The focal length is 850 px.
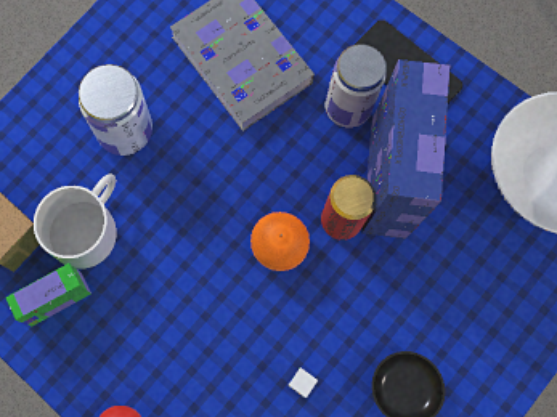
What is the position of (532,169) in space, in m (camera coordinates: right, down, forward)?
(0.326, -0.053, 1.146)

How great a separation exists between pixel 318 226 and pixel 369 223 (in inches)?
3.35

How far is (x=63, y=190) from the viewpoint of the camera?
104.2 cm

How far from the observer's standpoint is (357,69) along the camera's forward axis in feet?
3.333

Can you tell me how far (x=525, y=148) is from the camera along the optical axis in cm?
115.0

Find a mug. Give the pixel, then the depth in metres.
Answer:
[77,223], 1.107 metres

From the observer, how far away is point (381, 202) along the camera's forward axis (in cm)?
96.0

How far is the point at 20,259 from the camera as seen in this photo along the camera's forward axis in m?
1.078

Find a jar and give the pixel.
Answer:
[116,109]

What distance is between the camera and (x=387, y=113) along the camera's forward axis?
0.994 m

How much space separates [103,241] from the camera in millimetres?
1041

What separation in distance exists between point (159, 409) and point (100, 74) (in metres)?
0.420

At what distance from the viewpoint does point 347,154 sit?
45.09 inches

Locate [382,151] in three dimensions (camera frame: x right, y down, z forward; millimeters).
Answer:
(119, -67, 998)
